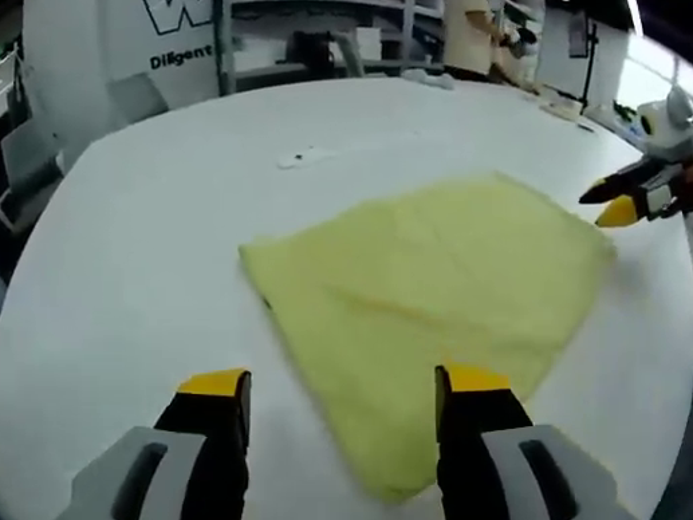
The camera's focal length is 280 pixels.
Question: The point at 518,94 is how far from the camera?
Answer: Approx. 93.8 centimetres.

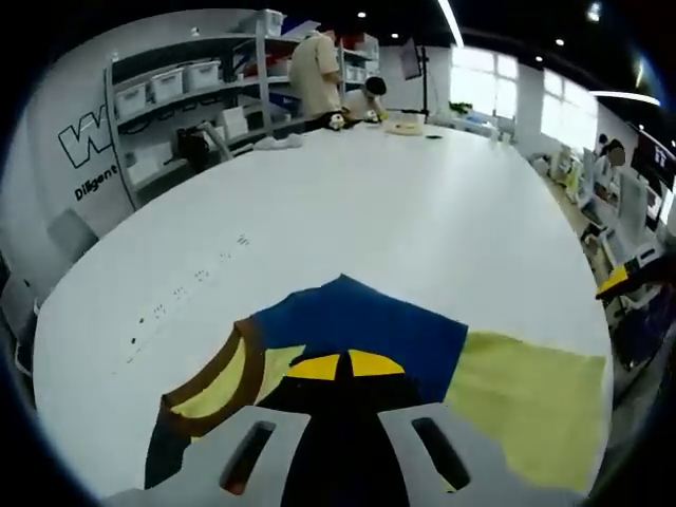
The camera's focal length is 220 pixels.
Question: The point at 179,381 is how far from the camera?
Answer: Approx. 15.1 centimetres.

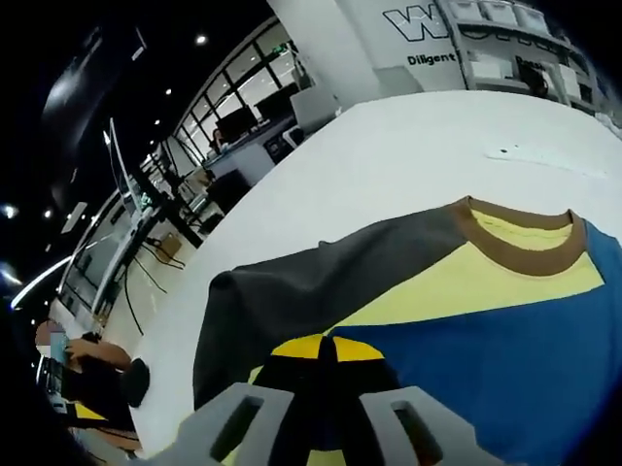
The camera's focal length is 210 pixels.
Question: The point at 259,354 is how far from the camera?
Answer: Approx. 13.2 centimetres.

